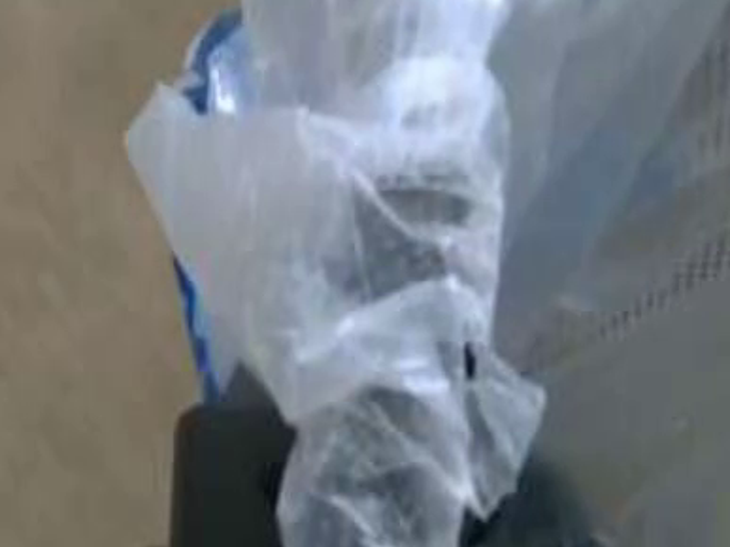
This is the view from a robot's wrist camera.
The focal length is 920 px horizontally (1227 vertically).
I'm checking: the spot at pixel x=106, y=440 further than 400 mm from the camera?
yes

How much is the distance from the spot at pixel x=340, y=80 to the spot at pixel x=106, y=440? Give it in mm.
roughly 471 mm

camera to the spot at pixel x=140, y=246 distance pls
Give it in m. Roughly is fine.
roughly 0.66 m

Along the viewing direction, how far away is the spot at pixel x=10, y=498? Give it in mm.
roughly 526 mm

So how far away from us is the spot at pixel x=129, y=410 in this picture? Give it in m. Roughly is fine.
roughly 0.58 m

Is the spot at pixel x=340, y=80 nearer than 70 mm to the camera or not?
no

